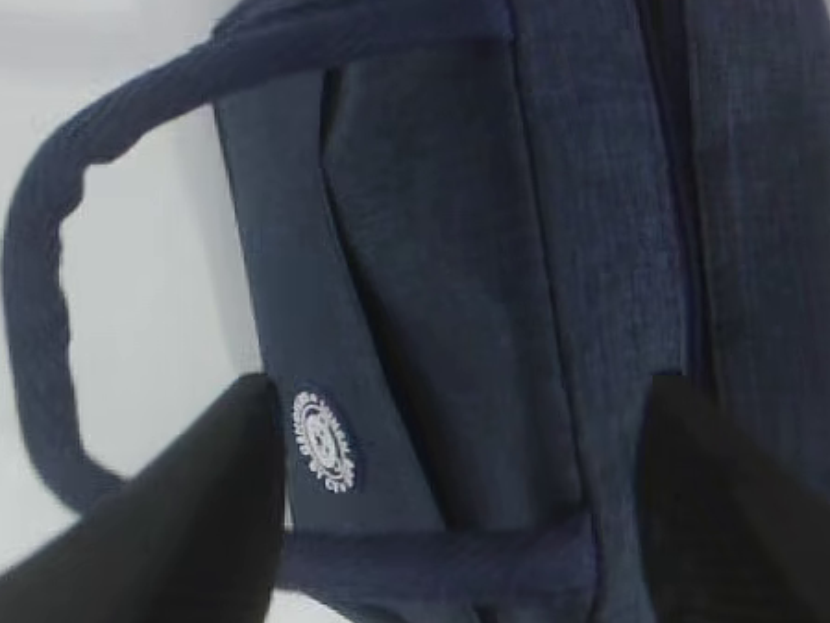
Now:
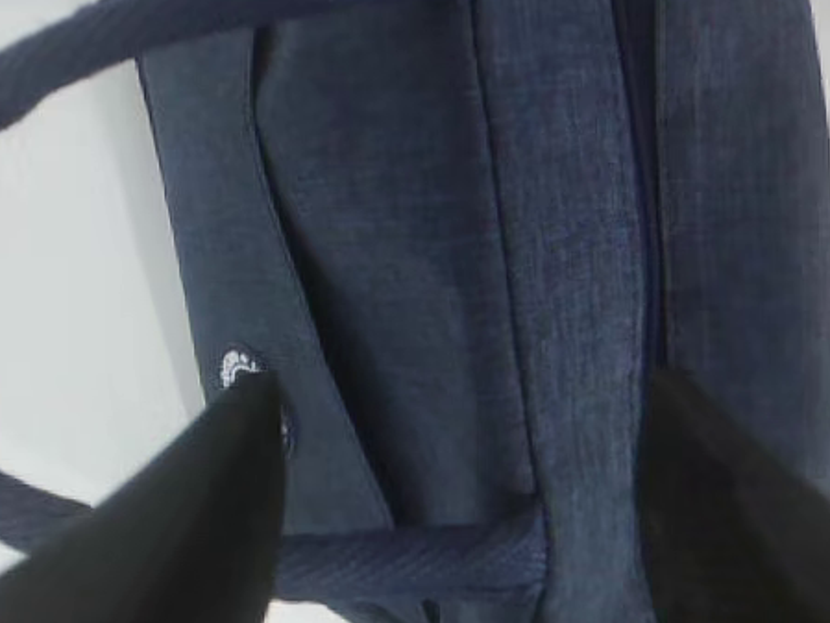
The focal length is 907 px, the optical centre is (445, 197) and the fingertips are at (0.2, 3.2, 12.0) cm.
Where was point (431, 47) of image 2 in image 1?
[477, 85]
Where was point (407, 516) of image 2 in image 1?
[460, 524]
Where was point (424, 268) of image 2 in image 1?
[474, 288]
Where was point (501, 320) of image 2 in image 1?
[546, 333]
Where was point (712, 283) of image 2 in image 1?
[754, 311]
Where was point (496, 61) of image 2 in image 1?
[535, 94]
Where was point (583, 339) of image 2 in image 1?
[626, 356]
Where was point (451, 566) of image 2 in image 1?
[505, 566]
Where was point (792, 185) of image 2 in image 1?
[825, 213]
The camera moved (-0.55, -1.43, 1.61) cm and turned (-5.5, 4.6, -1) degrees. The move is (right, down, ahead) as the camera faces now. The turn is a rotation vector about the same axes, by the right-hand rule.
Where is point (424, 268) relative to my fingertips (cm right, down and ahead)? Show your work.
Same point in image 1: (474, 288)
Lens distortion: small
With the camera's turn undone = (474, 288) rotated by (5.5, -4.6, 1) degrees = (400, 200)
Disparity in y = 200 − 268 = -68 px
Pixels from centre = 200 − 197 = 3 px
Depth = (focal length × move down − pixels from centre × move ahead) ÷ disparity = (907 × (-1.43) − 3 × 1.61) ÷ (-68) = (-1297.01 − 4.83) ÷ (-68) = -1301.84 ÷ (-68) = 19.1 cm
Right of the camera = (x − centre x) × depth ÷ focal length = (424 − 445) × 19.1 ÷ 907 = -0.4 cm
Down from the camera = (y − centre y) × depth ÷ focal length = (268 − 197) × 19.1 ÷ 907 = 1.5 cm
Offset = (right, down, depth) − fingertips = (-0.4, 1.5, 19.1) − (0.2, 3.2, 12.0) = (-0.6, -1.7, 7.1) cm
If I closed now, would that point be between the fingertips? no
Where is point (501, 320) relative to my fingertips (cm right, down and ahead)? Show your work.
Same point in image 1: (546, 333)
Lens distortion: small
With the camera's turn undone = (546, 333) rotated by (5.5, -4.6, 1) degrees = (471, 246)
Disparity in y = 246 − 320 = -74 px
Pixels from centre = 246 − 197 = 49 px
Depth = (focal length × move down − pixels from centre × move ahead) ÷ disparity = (907 × (-1.43) − 49 × 1.61) ÷ (-74) = (-1297.01 − 78.89) ÷ (-74) = -1375.9 ÷ (-74) = 18.6 cm
Right of the camera = (x − centre x) × depth ÷ focal length = (501 − 445) × 18.6 ÷ 907 = 1.1 cm
Down from the camera = (y − centre y) × depth ÷ focal length = (320 − 197) × 18.6 ÷ 907 = 2.5 cm
Offset = (right, down, depth) − fingertips = (1.1, 2.5, 18.6) − (0.2, 3.2, 12.0) = (0.9, -0.7, 6.6) cm
If I closed now, would that point be between the fingertips? no
